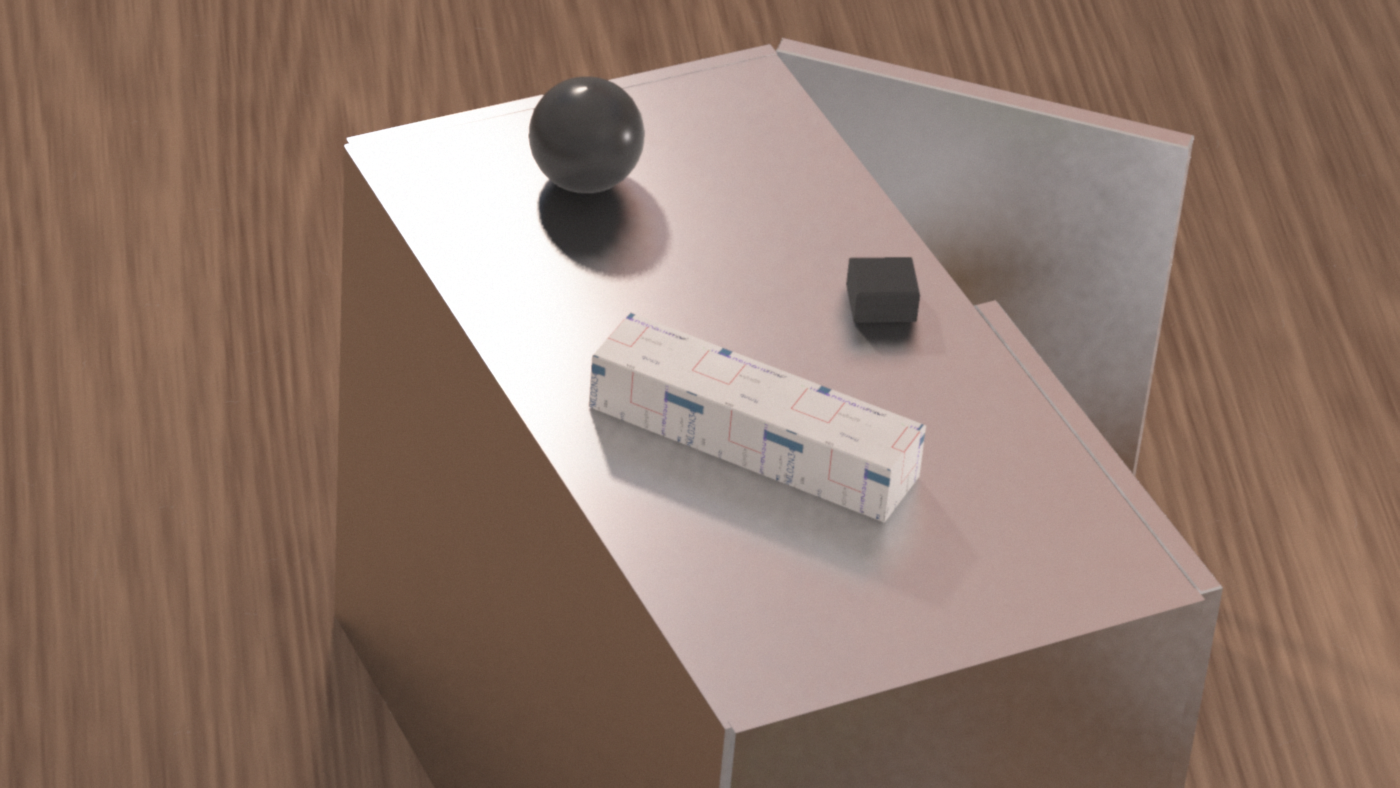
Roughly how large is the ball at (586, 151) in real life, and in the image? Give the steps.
Real size ≈ 6.6 cm
Edge pixels: (586, 76), (586, 192)
Size in the image = 192 − 76 = 116 px
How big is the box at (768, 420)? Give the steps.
Real size ≈ 18.6 cm
Edge pixels: (594, 354), (917, 478)
Size in the image = √((917 − 594)² + (478 − 354)²) = 346 px
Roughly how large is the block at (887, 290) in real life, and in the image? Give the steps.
Real size ≈ 4.0 cm
Edge pixels: (847, 290), (918, 290)
Size in the image = 918 − 847 = 71 px
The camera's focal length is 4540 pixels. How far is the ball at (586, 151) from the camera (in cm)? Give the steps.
Distance = focal length × real size ÷ size in the image = 4540 × 6.6 ÷ 116 = 258.3 cm
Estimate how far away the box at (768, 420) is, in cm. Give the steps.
Distance = focal length × real size ÷ size in the image = 4540 × 18.6 ÷ 346 = 244.1 cm
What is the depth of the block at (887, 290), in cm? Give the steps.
Distance = focal length × real size ÷ size in the image = 4540 × 4.0 ÷ 71 = 255.8 cm
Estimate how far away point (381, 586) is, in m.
2.760
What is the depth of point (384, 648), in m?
2.784
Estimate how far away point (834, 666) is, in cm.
232.1
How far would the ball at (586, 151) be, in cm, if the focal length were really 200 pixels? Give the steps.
Distance = focal length × real size ÷ size in the image = 200 × 6.6 ÷ 116 = 11.4 cm
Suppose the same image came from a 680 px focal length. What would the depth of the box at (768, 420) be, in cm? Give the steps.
Distance = focal length × real size ÷ size in the image = 680 × 18.6 ÷ 346 = 36.6 cm
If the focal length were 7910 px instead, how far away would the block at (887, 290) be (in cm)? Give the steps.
Distance = focal length × real size ÷ size in the image = 7910 × 4.0 ÷ 71 = 445.6 cm
